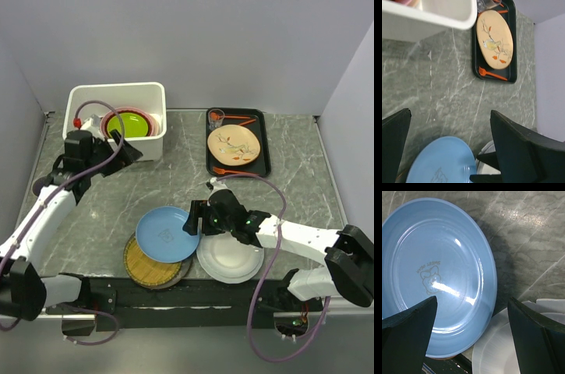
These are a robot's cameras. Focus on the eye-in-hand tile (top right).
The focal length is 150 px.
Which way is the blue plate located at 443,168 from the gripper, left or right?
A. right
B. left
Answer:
B
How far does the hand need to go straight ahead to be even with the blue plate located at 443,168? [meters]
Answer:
0.012 meters
